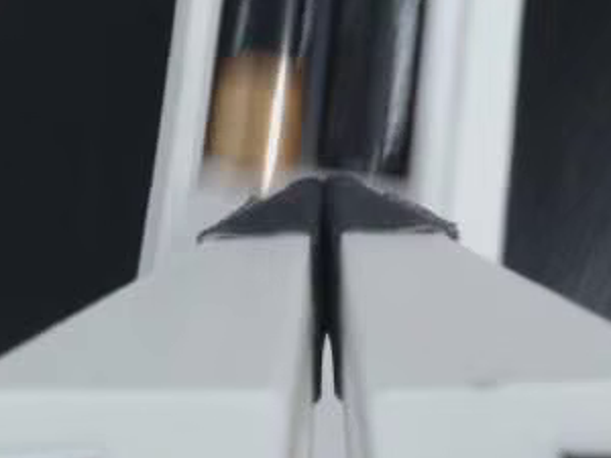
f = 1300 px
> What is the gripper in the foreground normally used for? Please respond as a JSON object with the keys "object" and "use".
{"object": "gripper", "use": "grasping and holding objects"}
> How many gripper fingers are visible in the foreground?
Two fingers
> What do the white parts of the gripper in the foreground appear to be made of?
Plastic
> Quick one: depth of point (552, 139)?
0.217 m.
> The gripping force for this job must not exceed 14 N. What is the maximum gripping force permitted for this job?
The maximum permitted gripping force is 14 N.
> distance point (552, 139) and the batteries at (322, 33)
0.045 m.
